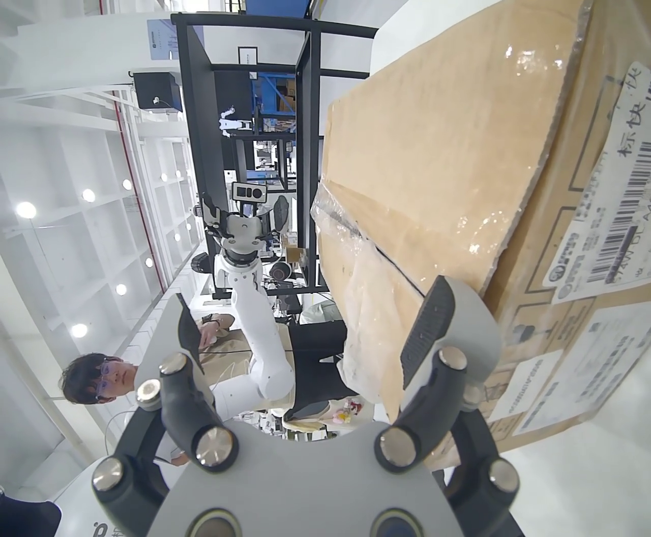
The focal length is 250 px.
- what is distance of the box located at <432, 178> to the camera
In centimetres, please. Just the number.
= 11.4
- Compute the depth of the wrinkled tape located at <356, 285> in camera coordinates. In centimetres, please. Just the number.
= 22.1
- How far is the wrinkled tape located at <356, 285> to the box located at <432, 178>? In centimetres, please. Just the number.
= 12.4
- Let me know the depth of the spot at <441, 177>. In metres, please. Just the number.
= 0.108
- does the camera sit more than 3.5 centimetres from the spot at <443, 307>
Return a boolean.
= True
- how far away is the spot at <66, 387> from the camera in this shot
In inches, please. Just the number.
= 31.7
